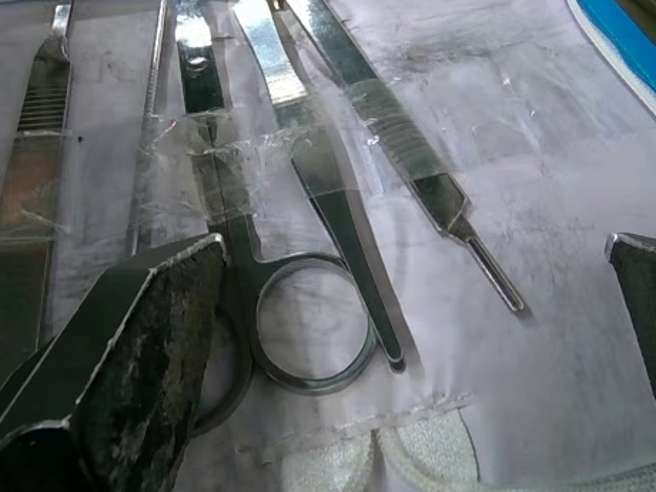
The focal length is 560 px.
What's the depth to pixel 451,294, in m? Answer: About 0.099 m
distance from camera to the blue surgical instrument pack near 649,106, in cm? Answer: About 11.6 cm
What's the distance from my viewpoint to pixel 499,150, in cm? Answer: About 11.6 cm
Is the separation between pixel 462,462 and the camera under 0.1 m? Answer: Yes
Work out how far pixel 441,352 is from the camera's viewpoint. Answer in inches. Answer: About 3.7 in
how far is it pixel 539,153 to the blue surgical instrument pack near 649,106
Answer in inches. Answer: About 1.1 in
